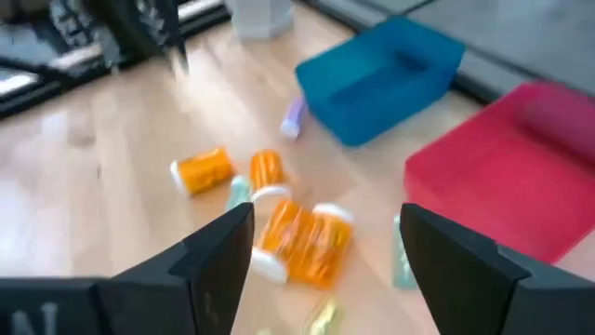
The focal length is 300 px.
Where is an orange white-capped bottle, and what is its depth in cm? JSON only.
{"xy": [201, 171], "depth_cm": 36.3}
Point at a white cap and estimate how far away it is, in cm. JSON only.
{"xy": [267, 265], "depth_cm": 28.6}
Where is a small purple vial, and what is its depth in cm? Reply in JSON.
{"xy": [290, 128], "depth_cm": 40.7}
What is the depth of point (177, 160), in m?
0.426
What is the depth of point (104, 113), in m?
0.537
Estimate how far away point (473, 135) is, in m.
0.317
